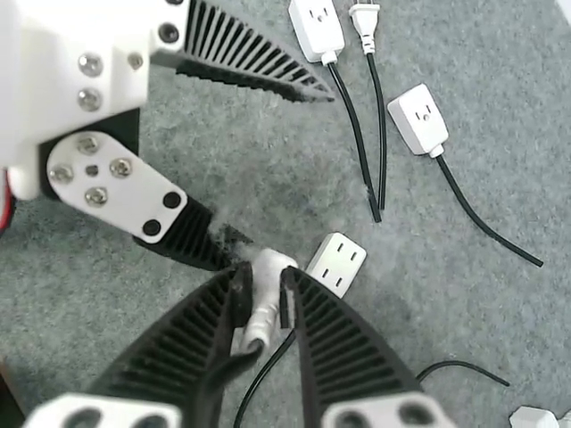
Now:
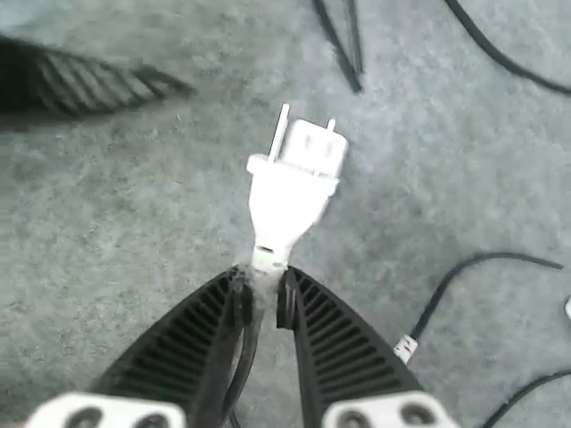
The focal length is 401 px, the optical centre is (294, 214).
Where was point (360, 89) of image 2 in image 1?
[380, 220]
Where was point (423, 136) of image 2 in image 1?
[418, 262]
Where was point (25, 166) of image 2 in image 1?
hidden
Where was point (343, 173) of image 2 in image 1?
[358, 275]
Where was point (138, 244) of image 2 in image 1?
hidden
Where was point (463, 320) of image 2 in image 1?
hidden
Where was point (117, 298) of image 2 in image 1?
hidden
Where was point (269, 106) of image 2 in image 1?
[318, 218]
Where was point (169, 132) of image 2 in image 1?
[248, 220]
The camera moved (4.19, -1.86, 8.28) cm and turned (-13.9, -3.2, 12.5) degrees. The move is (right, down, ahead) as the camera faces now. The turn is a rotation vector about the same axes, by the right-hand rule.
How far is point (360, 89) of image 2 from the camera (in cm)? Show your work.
In image 1: (380, 220)
Lens distortion: small
Without the rotation = (380, 220) rotated by (13.9, 3.2, -12.5) degrees = (395, 99)
Parallax in x = 395 − 360 = 35 px
Pixels from centre = 395 − 294 = 101 px
Depth = (focal length × move right − pixels from centre × move ahead) ÷ parallax = (401 × 4.19 − 101 × 8.28) ÷ 35 = (1680.19 − 836.28) ÷ 35 = 843.91 ÷ 35 = 24.1 cm
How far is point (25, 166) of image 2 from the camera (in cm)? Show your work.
In image 1: hidden, so can't triangulate
Depth ≈ 20.2 cm
